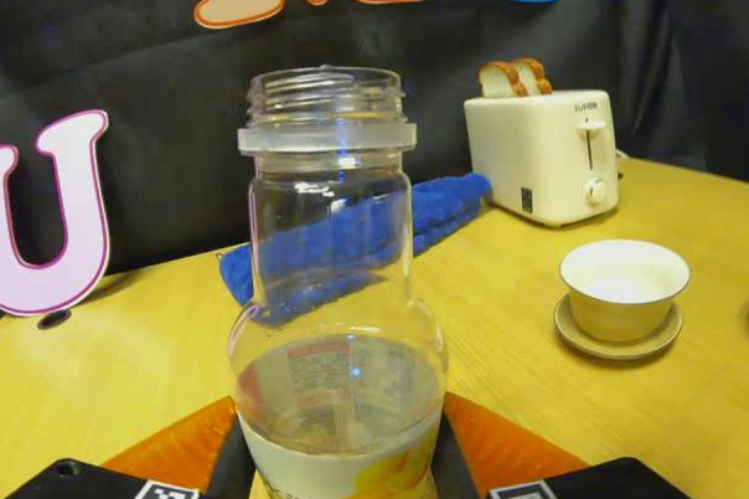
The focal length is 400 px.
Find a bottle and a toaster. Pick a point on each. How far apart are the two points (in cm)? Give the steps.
Bottle: pixel (337, 343), depth ~ 8.2 cm
Toaster: pixel (541, 138), depth ~ 38.2 cm
Offset in the image plane ~ 25.1 cm
Depth offset = 38.2 - 8.2 = 30.0 cm
Straight-line distance = sqrt(offset in the image plane**2 + depth offset**2) = sqrt(25.1**2 + 30.0**2) = 39.1 cm
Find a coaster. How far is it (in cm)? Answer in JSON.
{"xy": [608, 349], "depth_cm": 18.3}
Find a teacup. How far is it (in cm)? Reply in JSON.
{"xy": [624, 274], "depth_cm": 21.4}
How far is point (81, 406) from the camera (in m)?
0.23
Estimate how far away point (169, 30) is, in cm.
43.6
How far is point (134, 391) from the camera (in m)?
0.25
